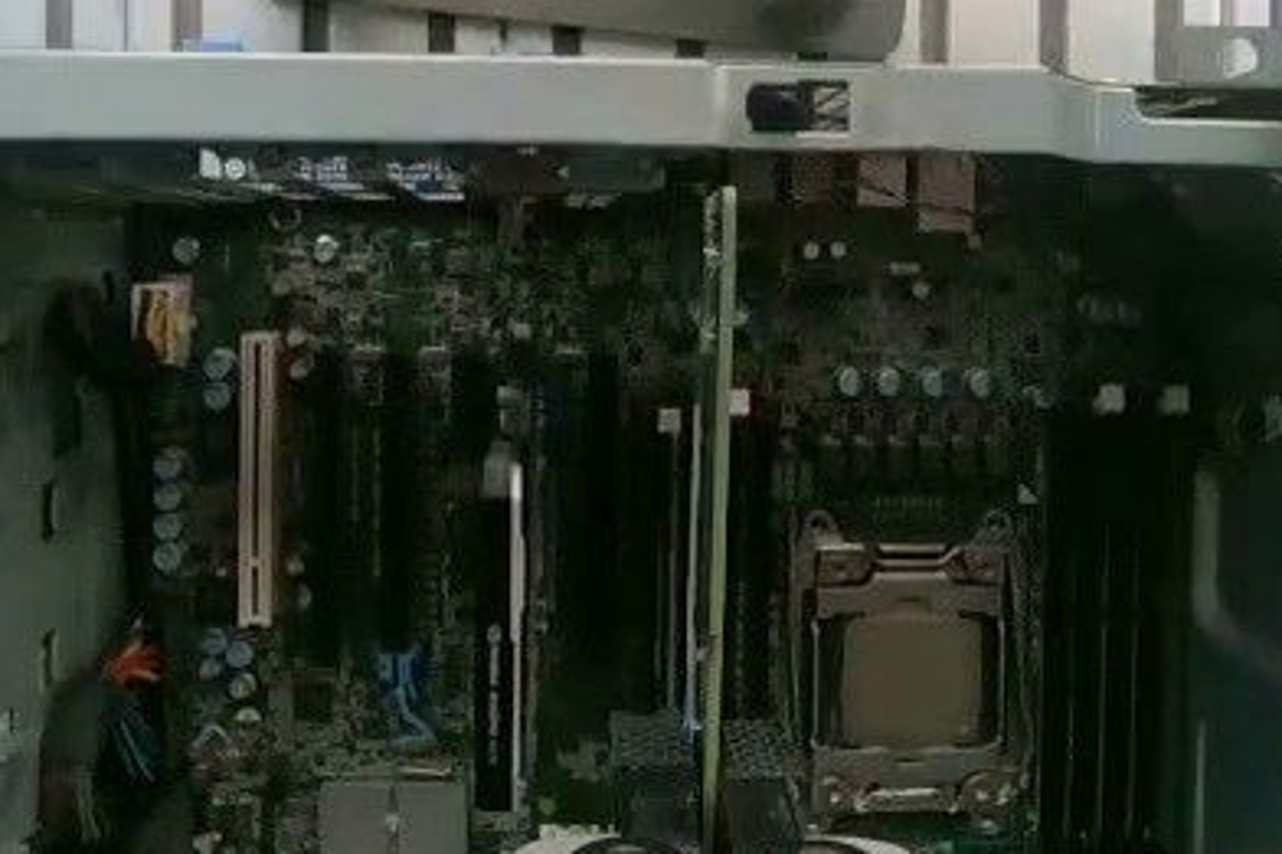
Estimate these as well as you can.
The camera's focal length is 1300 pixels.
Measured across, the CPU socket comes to 2.6 inches.
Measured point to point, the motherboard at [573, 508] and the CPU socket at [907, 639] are 4.3 inches apart.
